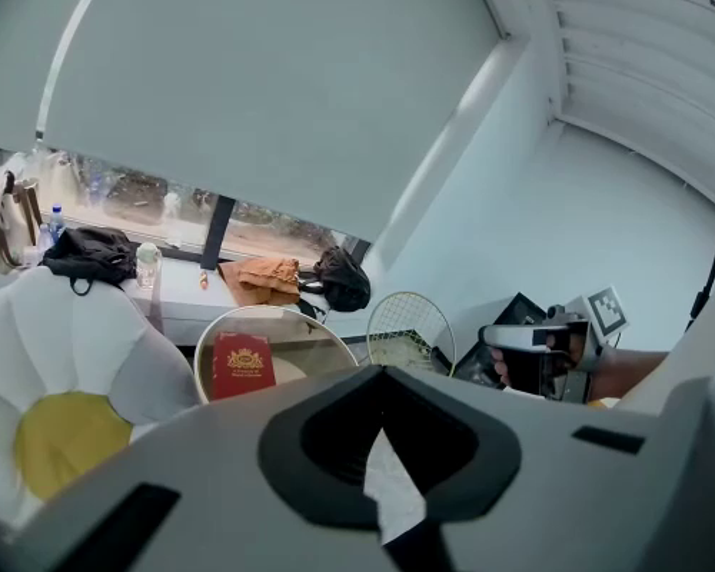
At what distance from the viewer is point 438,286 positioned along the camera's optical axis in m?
1.981

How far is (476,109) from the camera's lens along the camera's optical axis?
96.0 centimetres

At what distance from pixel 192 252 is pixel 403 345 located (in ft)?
5.859

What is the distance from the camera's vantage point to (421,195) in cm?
122.7

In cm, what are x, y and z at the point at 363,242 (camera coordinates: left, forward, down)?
(-4.3, 148.8, -30.8)

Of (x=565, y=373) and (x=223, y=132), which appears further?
(x=223, y=132)

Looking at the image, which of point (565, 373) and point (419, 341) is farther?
point (419, 341)

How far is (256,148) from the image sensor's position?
722 millimetres

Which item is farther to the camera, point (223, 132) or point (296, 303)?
point (296, 303)

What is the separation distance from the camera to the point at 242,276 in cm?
96.5

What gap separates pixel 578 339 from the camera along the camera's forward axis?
0.180 meters

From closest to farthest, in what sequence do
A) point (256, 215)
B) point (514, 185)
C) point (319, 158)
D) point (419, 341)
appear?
point (319, 158) → point (256, 215) → point (514, 185) → point (419, 341)

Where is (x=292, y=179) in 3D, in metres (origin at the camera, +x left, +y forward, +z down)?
(0.301, 0.884, -0.471)

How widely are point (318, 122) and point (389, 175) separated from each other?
0.519 metres

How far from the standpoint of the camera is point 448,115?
1.026 meters

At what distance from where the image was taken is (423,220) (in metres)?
1.255

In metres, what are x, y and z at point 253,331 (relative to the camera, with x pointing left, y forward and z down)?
(0.460, 0.920, 0.203)

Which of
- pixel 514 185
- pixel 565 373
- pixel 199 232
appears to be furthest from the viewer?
pixel 514 185

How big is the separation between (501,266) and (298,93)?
1913 millimetres

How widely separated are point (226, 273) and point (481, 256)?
193.7 cm

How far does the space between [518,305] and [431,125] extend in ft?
4.414

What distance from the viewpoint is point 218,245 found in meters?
0.936

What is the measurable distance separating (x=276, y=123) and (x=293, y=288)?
750 millimetres
